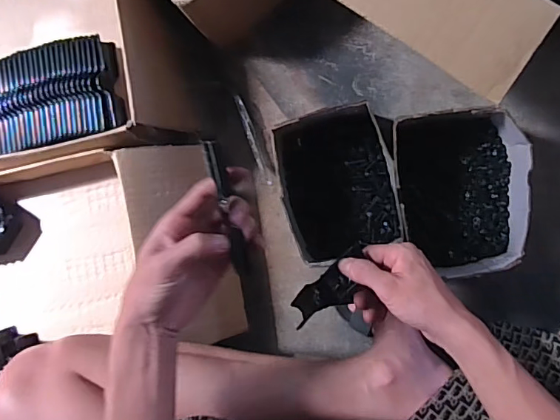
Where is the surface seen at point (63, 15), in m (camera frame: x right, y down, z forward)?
(-0.291, -0.268, 0.673)

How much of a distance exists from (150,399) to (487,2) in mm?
529

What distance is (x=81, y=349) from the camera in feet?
1.741

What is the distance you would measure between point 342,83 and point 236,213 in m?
0.337

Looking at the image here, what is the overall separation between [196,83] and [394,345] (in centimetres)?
45.4

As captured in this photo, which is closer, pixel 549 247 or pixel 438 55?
pixel 438 55

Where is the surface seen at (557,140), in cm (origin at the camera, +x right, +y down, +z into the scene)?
(39.7, -10.0, 62.1)

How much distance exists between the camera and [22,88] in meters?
0.649

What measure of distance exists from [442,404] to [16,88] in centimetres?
64.4

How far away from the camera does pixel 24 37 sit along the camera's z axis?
682mm

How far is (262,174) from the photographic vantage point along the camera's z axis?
2.297 feet

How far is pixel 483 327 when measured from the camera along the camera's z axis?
414 millimetres

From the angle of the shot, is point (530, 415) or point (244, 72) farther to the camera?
point (244, 72)

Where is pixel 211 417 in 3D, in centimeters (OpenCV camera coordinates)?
(-6.4, 20.8, 49.9)

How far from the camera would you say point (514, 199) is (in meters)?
0.587

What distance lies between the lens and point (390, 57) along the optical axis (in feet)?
2.185

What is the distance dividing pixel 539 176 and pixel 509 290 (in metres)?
0.167

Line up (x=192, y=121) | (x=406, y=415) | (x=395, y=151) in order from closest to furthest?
(x=406, y=415), (x=395, y=151), (x=192, y=121)

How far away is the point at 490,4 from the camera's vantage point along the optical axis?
1.636 ft

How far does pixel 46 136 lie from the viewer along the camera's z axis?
63.8 cm

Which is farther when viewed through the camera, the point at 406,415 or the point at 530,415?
the point at 406,415

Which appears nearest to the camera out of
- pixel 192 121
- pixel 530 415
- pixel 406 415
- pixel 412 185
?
pixel 530 415

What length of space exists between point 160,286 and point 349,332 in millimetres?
352
